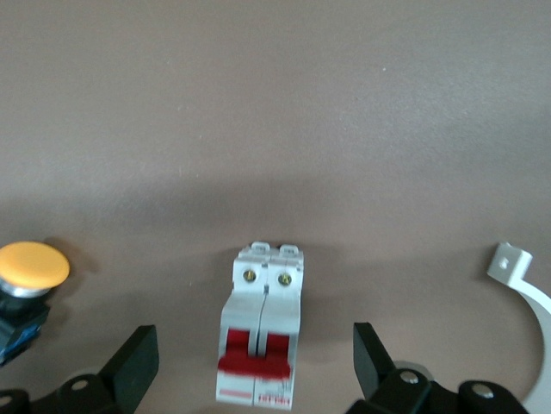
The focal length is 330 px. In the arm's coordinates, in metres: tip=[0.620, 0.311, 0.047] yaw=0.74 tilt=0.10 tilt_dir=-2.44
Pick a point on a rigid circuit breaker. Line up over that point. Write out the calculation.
Rigid circuit breaker: pixel (260, 331)
Where the gripper would land: (255, 329)
Offset right in the image: about 0.005 m
Offset up in the image: about 0.007 m
Image right, in the arm's axes = (cos(yaw), sin(yaw)) = (cos(0.74), sin(0.74)) = (0.738, 0.674)
Image up, in the arm's axes = (-sin(yaw), cos(yaw)) = (-0.674, 0.738)
Move = offset right * image right + offset up * image up = 0.005 * (0.738, 0.674) + 0.007 * (-0.674, 0.738) = (-0.001, 0.009) m
New position = tip + move = (0.620, 0.311) + (-0.001, 0.009) = (0.619, 0.320) m
Length of the move = sqrt((-0.001)^2 + 0.009^2) = 0.009 m
Already lined up (within 0.02 m)? 0.009 < 0.02, so yes
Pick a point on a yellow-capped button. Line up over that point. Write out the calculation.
Yellow-capped button: pixel (27, 276)
Where the gripper would land: (255, 329)
Offset right in the image: about -0.135 m
Offset up in the image: about 0.019 m
Image right, in the arm's axes = (cos(yaw), sin(yaw)) = (cos(0.74), sin(0.74)) = (0.738, 0.674)
Image up, in the arm's axes = (-sin(yaw), cos(yaw)) = (-0.674, 0.738)
Move = offset right * image right + offset up * image up = -0.135 * (0.738, 0.674) + 0.019 * (-0.674, 0.738) = (-0.112, -0.077) m
New position = tip + move = (0.620, 0.311) + (-0.112, -0.077) = (0.508, 0.234) m
Length of the move = sqrt((-0.112)^2 + (-0.077)^2) = 0.136 m
Already lined up (within 0.02 m)? 0.136 >= 0.02, so no
